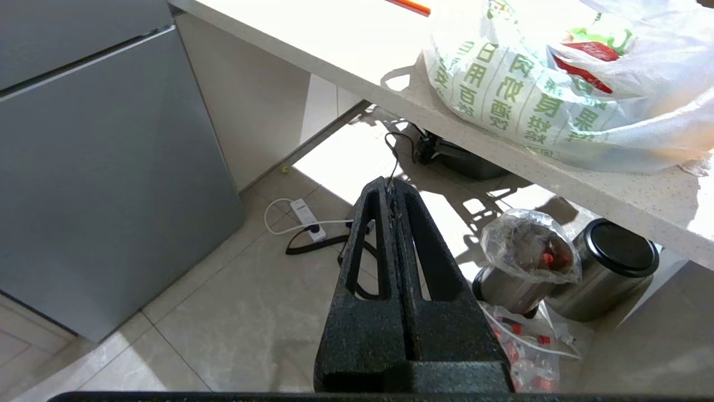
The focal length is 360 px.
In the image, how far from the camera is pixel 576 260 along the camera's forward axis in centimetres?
103.8

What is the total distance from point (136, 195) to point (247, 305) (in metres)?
0.502

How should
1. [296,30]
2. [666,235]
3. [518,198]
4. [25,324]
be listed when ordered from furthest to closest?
1. [518,198]
2. [25,324]
3. [296,30]
4. [666,235]

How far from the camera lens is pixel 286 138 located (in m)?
1.502

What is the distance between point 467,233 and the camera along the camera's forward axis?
1408 millimetres

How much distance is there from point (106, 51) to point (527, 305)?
50.00 inches

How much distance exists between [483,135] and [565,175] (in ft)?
0.382

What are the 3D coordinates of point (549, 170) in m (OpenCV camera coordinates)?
(0.250, -0.044, 0.480)

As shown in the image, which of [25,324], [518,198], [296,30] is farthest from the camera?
[518,198]

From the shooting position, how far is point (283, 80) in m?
1.325

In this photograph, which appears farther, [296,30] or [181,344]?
[181,344]

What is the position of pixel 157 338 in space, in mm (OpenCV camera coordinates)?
(-656, 436, 1178)

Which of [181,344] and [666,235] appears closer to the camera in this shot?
[666,235]

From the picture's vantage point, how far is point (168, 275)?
1.238 m

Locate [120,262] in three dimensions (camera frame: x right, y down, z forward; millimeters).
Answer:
(-695, 169, 1055)

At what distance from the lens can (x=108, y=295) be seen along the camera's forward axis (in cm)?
108.2

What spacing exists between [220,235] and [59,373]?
0.624 m

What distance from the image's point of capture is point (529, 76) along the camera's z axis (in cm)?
40.6

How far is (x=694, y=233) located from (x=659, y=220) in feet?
0.114

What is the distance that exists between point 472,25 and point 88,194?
3.030 feet

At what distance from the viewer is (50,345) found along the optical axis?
3.761 ft

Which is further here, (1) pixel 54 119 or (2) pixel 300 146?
(2) pixel 300 146

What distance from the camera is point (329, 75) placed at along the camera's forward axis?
0.647 metres
